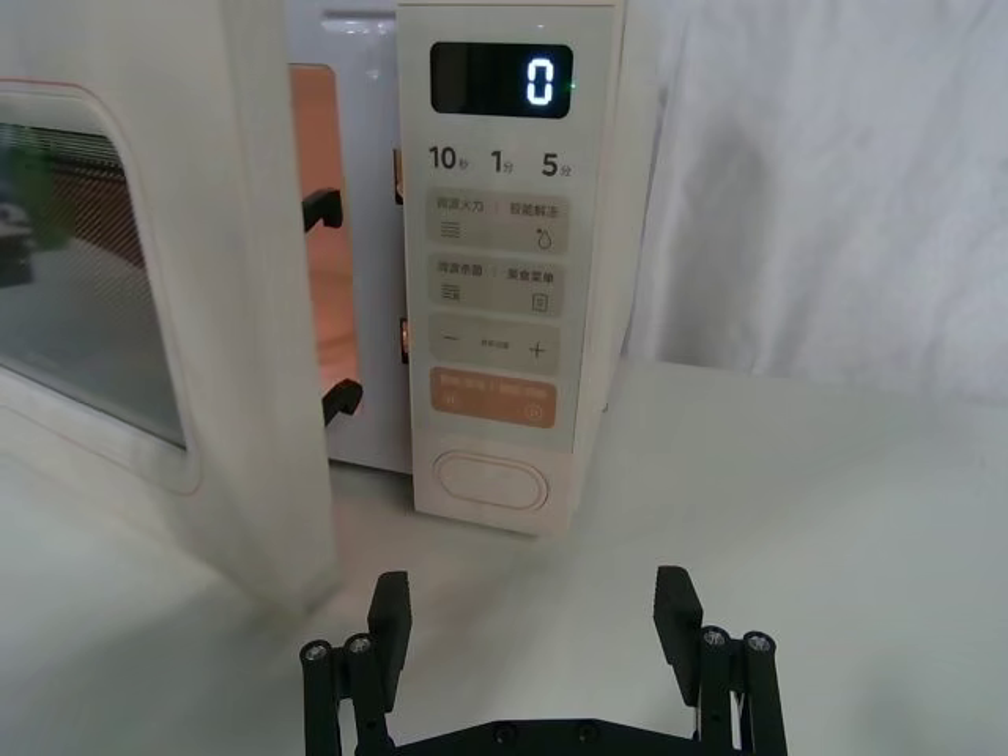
What length does the orange key seen at [490, 397] have? Report lengths in mm. No need to be exact.
58 mm
Camera distance of the keypad strip seen at [495, 287]? Report lengths in mm. No need to be exact.
257 mm
Depth estimate for the orange key seen at [490, 397], please. Report lengths in mm. No need to be exact.
281 mm
